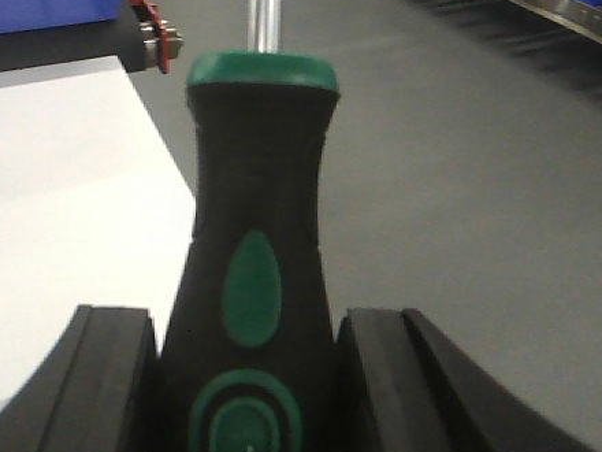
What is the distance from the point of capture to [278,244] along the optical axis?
10.5 cm

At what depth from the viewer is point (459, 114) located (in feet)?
8.191

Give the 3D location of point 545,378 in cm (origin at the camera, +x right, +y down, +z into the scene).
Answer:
(53.4, 33.3, 157.7)

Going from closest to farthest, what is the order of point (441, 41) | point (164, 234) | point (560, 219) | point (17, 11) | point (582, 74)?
point (164, 234)
point (17, 11)
point (560, 219)
point (582, 74)
point (441, 41)

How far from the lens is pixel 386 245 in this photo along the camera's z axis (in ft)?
6.220

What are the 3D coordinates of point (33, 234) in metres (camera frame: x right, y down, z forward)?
(-0.313, 0.011, 0.777)

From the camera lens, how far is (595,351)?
1649 mm

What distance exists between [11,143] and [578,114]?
2163 mm

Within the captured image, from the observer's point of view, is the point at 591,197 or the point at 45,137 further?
the point at 591,197

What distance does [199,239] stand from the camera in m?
0.107

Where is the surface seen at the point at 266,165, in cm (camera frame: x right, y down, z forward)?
(-0.5, -1.0, 10.5)

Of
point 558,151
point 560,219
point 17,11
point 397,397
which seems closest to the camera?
point 397,397

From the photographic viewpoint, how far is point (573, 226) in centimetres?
201.1

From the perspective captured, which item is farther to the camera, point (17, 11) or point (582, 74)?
point (582, 74)

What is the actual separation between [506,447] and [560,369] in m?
1.648

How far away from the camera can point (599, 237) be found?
6.490 ft

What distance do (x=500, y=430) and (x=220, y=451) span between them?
0.128 ft

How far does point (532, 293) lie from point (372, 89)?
3.701ft

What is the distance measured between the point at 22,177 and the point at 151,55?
0.417 meters

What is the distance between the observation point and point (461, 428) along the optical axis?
86 mm

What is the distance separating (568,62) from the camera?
2884mm

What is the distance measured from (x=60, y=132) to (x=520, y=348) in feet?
3.844
